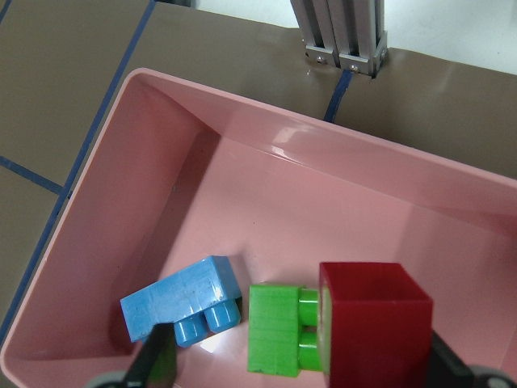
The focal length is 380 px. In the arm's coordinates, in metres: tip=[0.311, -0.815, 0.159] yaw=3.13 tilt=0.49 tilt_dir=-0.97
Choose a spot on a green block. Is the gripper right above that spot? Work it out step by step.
Green block: at (283, 349)
Where the gripper would land: (332, 315)
Gap right in the picture ≈ -0.033 m
Gap up in the picture ≈ -0.021 m
Picture right, in the arm's axes = (cos(yaw), sin(yaw)) = (cos(3.13), sin(3.13)) = (-1.000, 0.012)
Picture up, in the arm's axes = (-sin(yaw), cos(yaw)) = (-0.012, -1.000)
Move = gap right · picture right + gap up · picture up = -0.033 · (-1.000, 0.012) + (-0.021) · (-0.012, -1.000) = (0.033, 0.021) m
Target = tip + move = (0.311, -0.815) + (0.033, 0.021) = (0.344, -0.794) m
Length of the move = √(0.033² + 0.021²) = 0.039 m
Lined up (within 0.02 m)? 0.039 ≥ 0.02, so no
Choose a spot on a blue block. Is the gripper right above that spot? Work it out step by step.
Blue block: at (195, 299)
Where the gripper would land: (332, 315)
Gap right in the picture ≈ -0.104 m
Gap up in the picture ≈ 0.015 m
Picture right, in the arm's axes = (cos(yaw), sin(yaw)) = (cos(3.13), sin(3.13)) = (-1.000, 0.012)
Picture up, in the arm's axes = (-sin(yaw), cos(yaw)) = (-0.012, -1.000)
Move = gap right · picture right + gap up · picture up = -0.104 · (-1.000, 0.012) + 0.015 · (-0.012, -1.000) = (0.104, -0.016) m
Target = tip + move = (0.311, -0.815) + (0.104, -0.016) = (0.415, -0.831) m
Length of the move = √(0.104² + (-0.016)²) = 0.105 m
Lined up (within 0.02 m)? 0.105 ≥ 0.02, so no
